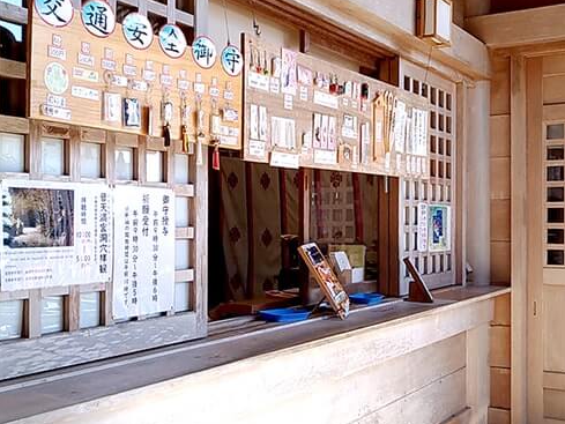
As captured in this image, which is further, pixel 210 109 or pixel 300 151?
pixel 300 151

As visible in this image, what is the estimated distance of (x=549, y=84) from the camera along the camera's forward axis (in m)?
4.26

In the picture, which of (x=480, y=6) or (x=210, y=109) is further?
(x=480, y=6)

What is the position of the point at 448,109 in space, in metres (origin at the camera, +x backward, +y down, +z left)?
(-4.11, -0.60, -0.97)

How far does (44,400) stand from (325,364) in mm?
1232

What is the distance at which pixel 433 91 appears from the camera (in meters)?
3.91

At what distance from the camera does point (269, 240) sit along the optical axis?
526 cm

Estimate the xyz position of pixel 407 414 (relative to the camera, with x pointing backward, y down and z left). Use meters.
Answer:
(-3.45, 0.99, -0.61)

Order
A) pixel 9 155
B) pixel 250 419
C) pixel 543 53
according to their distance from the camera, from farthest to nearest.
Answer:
pixel 543 53
pixel 250 419
pixel 9 155

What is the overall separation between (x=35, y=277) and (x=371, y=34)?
2042 mm

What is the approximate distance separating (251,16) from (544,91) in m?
2.34

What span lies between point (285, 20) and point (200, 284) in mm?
1195

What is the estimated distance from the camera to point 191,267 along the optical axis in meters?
2.20

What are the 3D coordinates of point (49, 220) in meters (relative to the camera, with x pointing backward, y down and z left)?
(-1.73, 0.02, 0.58)

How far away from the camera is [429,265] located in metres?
3.88

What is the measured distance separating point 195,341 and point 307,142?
0.96 meters

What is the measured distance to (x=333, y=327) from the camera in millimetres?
2649

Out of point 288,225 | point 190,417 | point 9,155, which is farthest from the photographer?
point 288,225

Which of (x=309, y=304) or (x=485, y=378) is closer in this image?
(x=309, y=304)

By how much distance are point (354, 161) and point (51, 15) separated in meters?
1.67

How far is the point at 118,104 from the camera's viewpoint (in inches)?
72.3

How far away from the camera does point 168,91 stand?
78.6 inches

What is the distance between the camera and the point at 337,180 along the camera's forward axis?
11.5 ft
